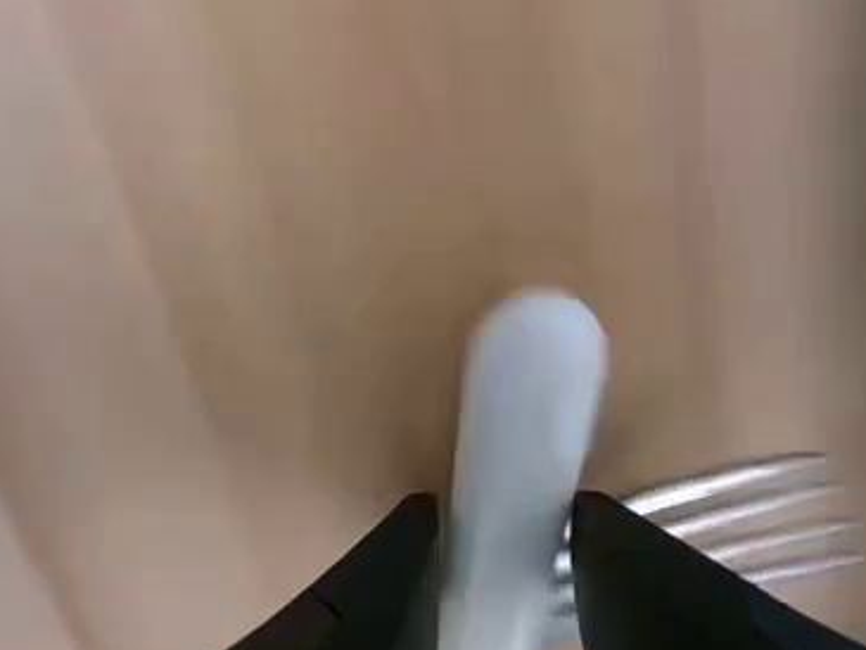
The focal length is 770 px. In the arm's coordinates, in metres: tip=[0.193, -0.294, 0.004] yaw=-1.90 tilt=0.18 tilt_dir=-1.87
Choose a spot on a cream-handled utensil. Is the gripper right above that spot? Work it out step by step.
Cream-handled utensil: pixel (516, 480)
Spot straight below the gripper: (504, 501)
Gap right in the picture ≈ 0.002 m
Gap up in the picture ≈ 0.004 m
Picture right, in the arm's axes = (cos(yaw), sin(yaw)) = (cos(-1.90), sin(-1.90)) = (-0.323, -0.946)
Picture up, in the arm's axes = (-sin(yaw), cos(yaw)) = (0.946, -0.323)
Move = gap right × picture right + gap up × picture up = 0.002 × (-0.323, -0.946) + 0.004 × (0.946, -0.323) = (0.003, -0.003) m
New position = tip + move = (0.193, -0.294) + (0.003, -0.003) = (0.196, -0.297) m
Length of the move = √(0.003² + (-0.003)²) = 0.004 m
Lined up (within 0.02 m)? 0.004 < 0.02, so yes
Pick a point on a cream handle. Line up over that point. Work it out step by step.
Cream handle: pixel (523, 432)
Spot straight below the gripper: (504, 501)
Gap right in the picture ≈ 0.002 m
Gap up in the picture ≈ 0.011 m
Picture right, in the arm's axes = (cos(yaw), sin(yaw)) = (cos(-1.90), sin(-1.90)) = (-0.323, -0.946)
Picture up, in the arm's axes = (-sin(yaw), cos(yaw)) = (0.946, -0.323)
Move = gap right × picture right + gap up × picture up = 0.002 × (-0.323, -0.946) + 0.011 × (0.946, -0.323) = (0.010, -0.005) m
New position = tip + move = (0.193, -0.294) + (0.010, -0.005) = (0.203, -0.299) m
Length of the move = √(0.010² + (-0.005)²) = 0.011 m
Lined up already (within 0.02 m)? 0.011 < 0.02, so yes
